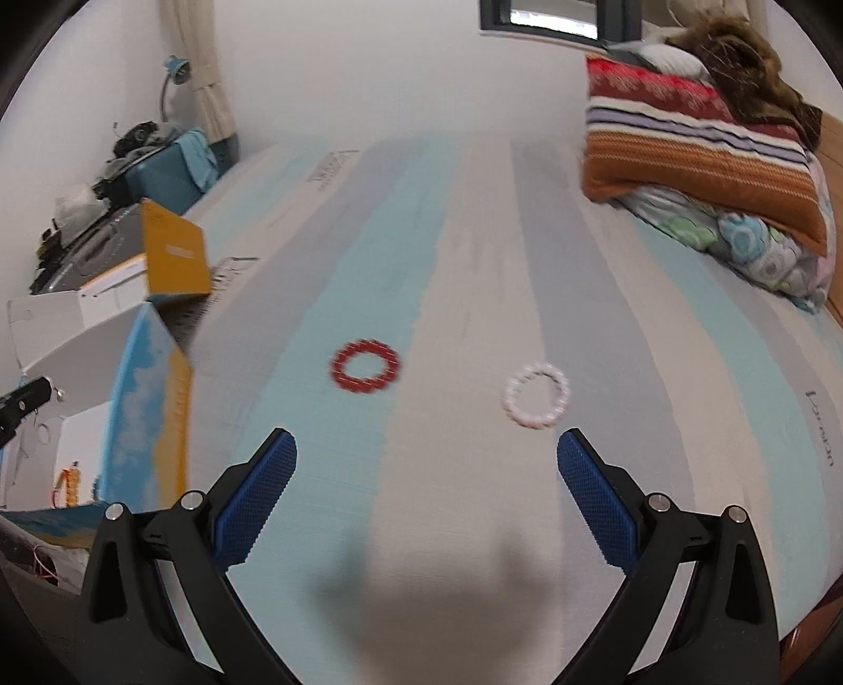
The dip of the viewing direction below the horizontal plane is 46°.
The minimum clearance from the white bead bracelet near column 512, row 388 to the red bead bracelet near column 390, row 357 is 110 mm.
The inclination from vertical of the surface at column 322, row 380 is 90°.
